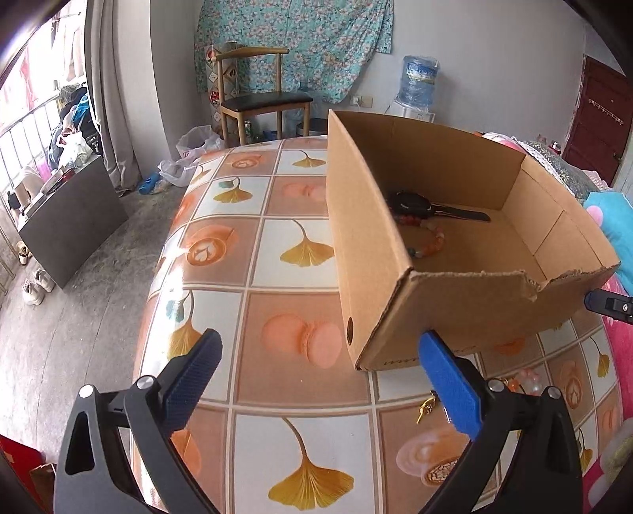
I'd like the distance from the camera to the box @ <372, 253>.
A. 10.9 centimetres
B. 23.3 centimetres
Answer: A
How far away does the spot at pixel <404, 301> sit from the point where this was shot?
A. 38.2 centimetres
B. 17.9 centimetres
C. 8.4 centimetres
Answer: C
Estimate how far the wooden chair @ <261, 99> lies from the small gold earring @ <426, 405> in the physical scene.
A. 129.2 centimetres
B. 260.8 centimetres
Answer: A
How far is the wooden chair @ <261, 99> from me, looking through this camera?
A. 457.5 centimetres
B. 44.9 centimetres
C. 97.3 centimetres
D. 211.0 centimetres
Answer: C
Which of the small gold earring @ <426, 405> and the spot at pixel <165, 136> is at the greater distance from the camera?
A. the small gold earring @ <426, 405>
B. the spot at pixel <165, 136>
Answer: B
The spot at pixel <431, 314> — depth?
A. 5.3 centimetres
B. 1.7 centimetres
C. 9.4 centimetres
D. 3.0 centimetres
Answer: C
